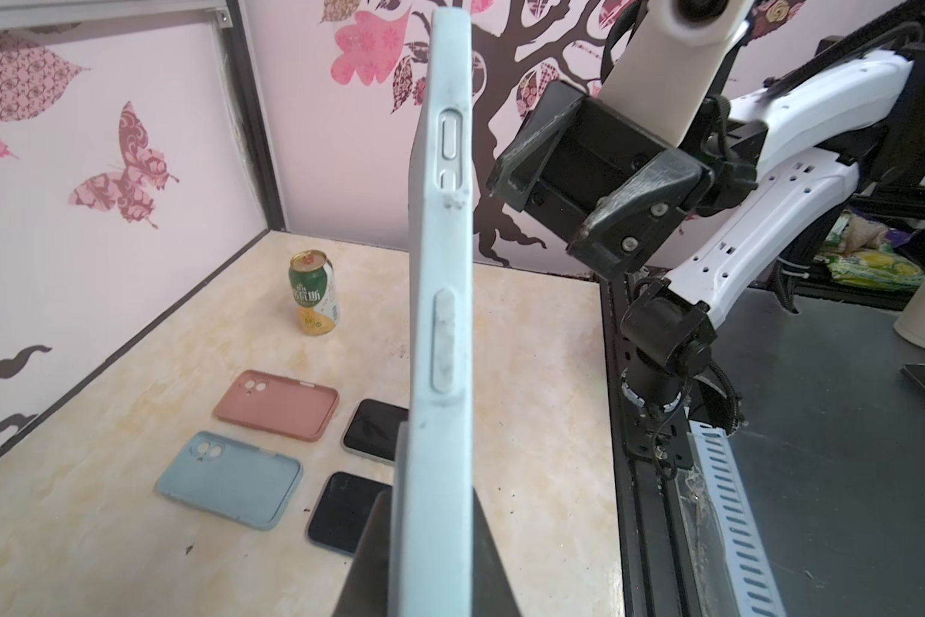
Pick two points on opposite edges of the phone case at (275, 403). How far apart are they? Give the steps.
Real span ≈ 7.2 cm
Edge pixels: (269, 431), (282, 377)
Span in the image = √((282 − 269)² + (431 − 377)²) = 56 px
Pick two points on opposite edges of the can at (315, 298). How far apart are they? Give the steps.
Real span ≈ 12.3 cm
Edge pixels: (306, 250), (323, 333)
Span in the image = √((323 − 306)² + (333 − 250)²) = 85 px
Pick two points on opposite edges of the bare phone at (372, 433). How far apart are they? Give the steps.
Real span ≈ 6.7 cm
Edge pixels: (366, 456), (382, 402)
Span in the image = √((382 − 366)² + (456 − 402)²) = 56 px
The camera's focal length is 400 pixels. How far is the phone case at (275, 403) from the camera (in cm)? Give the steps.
Depth = focal length × real span ÷ span in the image = 400 × 7.2 ÷ 56 = 51.4 cm
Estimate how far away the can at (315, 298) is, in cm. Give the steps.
Depth = focal length × real span ÷ span in the image = 400 × 12.3 ÷ 85 = 57.9 cm
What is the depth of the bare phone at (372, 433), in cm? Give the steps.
Depth = focal length × real span ÷ span in the image = 400 × 6.7 ÷ 56 = 47.9 cm
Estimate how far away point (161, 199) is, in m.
0.727
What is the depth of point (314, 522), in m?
0.415
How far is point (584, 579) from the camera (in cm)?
37.9
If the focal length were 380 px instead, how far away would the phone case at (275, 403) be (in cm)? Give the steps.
Depth = focal length × real span ÷ span in the image = 380 × 7.2 ÷ 56 = 48.9 cm
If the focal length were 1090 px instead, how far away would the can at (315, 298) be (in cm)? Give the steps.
Depth = focal length × real span ÷ span in the image = 1090 × 12.3 ÷ 85 = 157.7 cm
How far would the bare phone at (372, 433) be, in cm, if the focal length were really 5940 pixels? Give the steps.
Depth = focal length × real span ÷ span in the image = 5940 × 6.7 ÷ 56 = 710.7 cm
